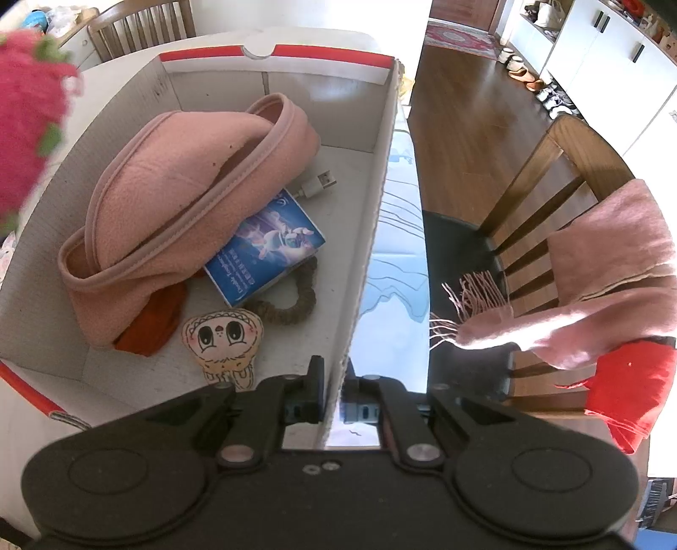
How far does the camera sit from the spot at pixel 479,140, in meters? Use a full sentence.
The spot at pixel 479,140 sits 1.326m from the camera.

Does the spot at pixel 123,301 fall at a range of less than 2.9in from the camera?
no

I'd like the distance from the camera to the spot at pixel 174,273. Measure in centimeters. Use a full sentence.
In this image, the depth of the spot at pixel 174,273 is roughly 17.8cm.

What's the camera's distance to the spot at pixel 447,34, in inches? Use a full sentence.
The spot at pixel 447,34 sits 70.9in from the camera.

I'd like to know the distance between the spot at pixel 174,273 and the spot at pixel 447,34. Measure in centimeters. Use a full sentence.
Measured point to point, the spot at pixel 174,273 and the spot at pixel 447,34 are 282.9cm apart.

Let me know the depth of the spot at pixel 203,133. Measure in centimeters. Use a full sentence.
In camera coordinates, the spot at pixel 203,133 has a depth of 16.0cm.

